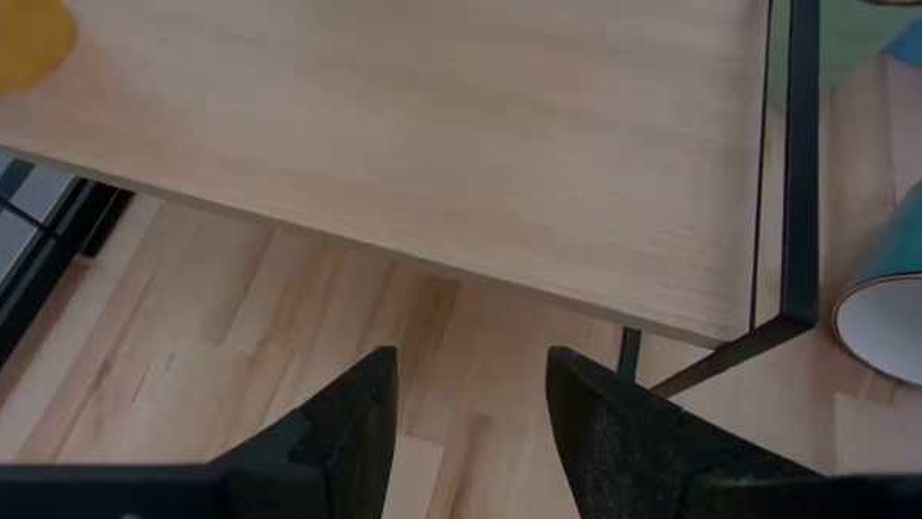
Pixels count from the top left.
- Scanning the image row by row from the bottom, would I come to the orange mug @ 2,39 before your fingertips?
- No.
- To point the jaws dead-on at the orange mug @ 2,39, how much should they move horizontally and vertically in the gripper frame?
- Go 20.0 centimetres left and 8.2 centimetres up.
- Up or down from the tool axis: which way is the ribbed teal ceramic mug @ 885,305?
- Move down.
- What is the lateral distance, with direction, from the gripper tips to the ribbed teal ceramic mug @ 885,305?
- Should be 26.2 centimetres right.
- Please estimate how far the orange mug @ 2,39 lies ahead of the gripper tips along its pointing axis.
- Approximately 14.5 centimetres.
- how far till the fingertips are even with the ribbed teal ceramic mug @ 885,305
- It's 18.5 centimetres.
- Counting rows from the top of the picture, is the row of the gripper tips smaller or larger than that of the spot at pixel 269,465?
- The row number is smaller for the gripper tips.
